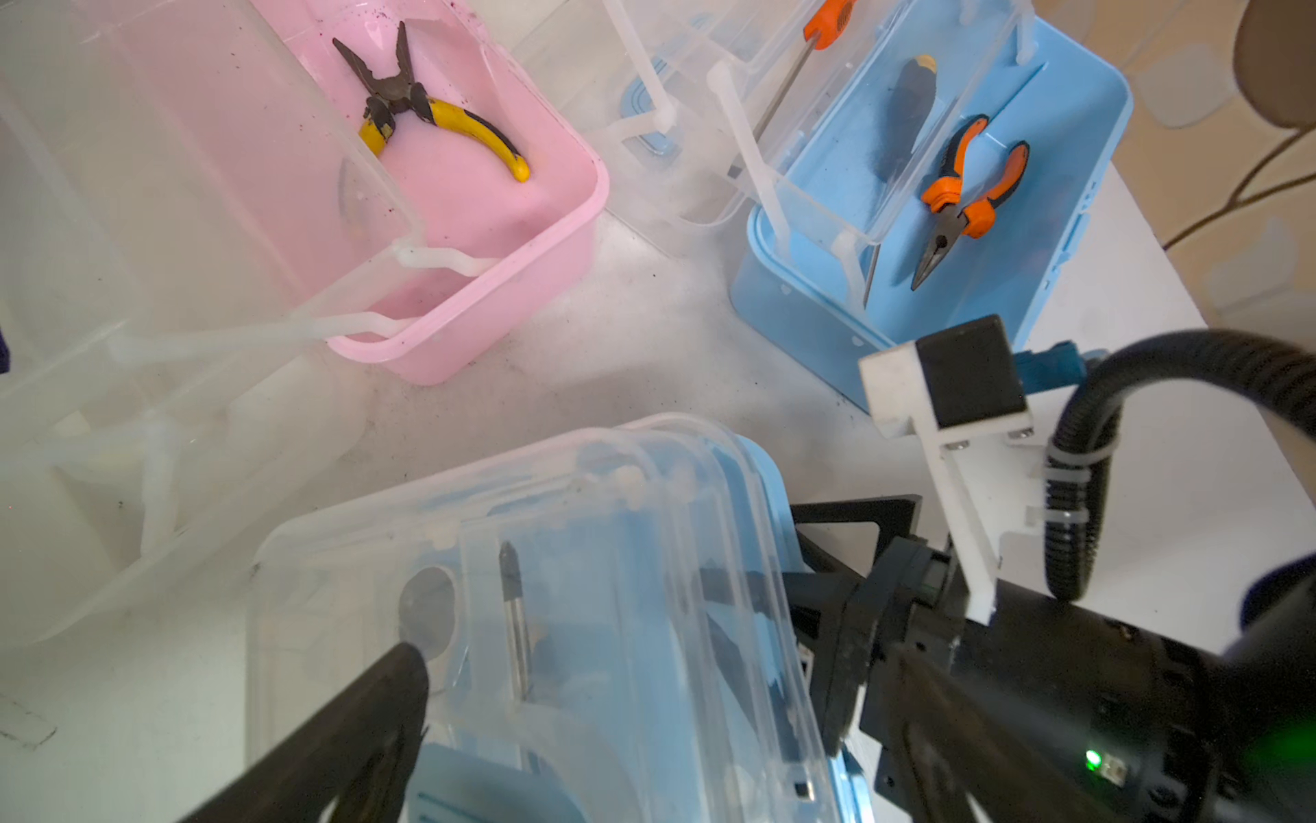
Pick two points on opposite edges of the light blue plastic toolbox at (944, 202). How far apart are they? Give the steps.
Actual size ~ 28.5 cm
Edges: (816, 373), (1068, 38)
Apparent size = sqrt((1068 - 816)**2 + (373 - 38)**2) = 419 px
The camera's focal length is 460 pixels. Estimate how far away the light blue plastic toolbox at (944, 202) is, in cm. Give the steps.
Distance from the camera = focal length * actual size / apparent size = 460 * 28.5 / 419 = 31.3 cm
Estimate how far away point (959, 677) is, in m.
0.142
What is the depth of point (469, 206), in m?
0.295
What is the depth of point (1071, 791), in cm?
6.1
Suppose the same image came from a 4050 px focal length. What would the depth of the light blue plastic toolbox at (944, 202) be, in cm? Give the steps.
Distance from the camera = focal length * actual size / apparent size = 4050 * 28.5 / 419 = 275.5 cm
